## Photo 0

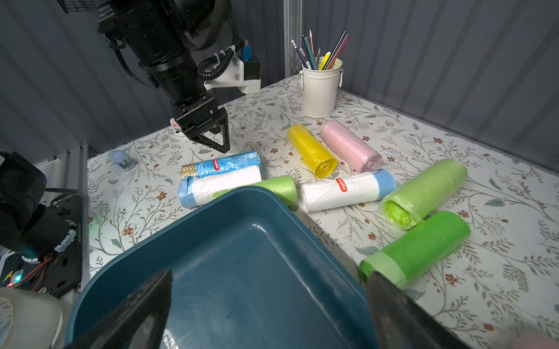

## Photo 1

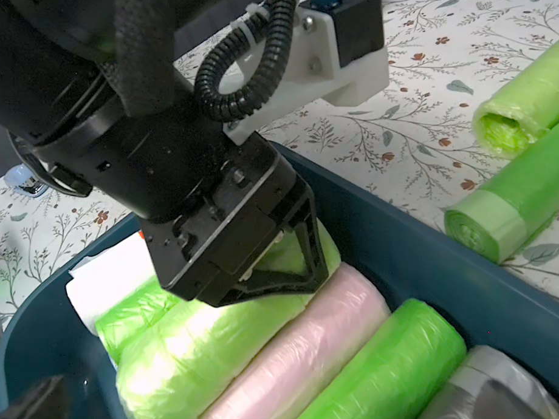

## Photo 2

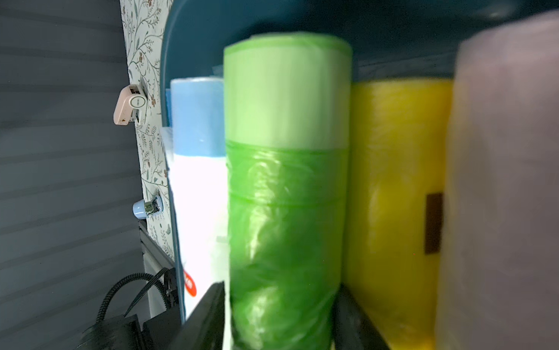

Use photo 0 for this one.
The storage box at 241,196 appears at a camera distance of 28.1cm.
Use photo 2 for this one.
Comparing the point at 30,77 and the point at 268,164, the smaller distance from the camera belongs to the point at 268,164.
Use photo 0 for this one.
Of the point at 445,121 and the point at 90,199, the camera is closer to the point at 90,199.
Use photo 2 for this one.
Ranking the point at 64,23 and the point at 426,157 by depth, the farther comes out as the point at 64,23.
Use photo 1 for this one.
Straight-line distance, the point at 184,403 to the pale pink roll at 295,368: 6.2cm.
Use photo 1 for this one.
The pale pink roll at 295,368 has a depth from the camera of 23.5cm.
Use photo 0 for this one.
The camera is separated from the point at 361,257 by 27.6cm.
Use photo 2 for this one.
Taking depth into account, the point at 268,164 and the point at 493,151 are 5.2cm apart.
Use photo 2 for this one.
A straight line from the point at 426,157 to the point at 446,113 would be 1.3cm long.
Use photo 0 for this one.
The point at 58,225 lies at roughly 31.5cm from the camera.
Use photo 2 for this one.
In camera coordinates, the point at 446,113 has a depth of 7.3cm.
